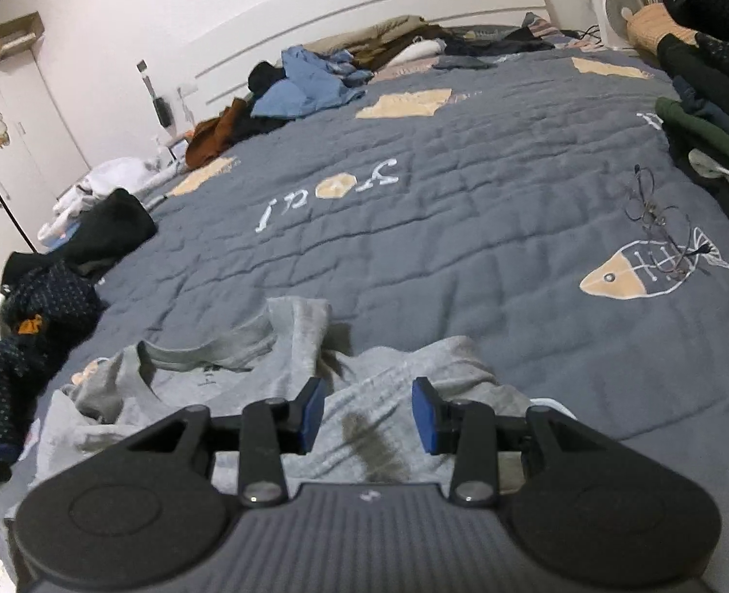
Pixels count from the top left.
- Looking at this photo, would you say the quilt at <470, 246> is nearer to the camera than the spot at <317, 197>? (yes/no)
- yes
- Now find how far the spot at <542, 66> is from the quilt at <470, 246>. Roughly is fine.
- Estimated: 76 cm.
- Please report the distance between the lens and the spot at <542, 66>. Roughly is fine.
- Estimated at 69 cm.
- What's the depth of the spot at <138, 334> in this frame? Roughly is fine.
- Around 37 cm.
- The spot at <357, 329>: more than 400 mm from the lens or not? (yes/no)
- no
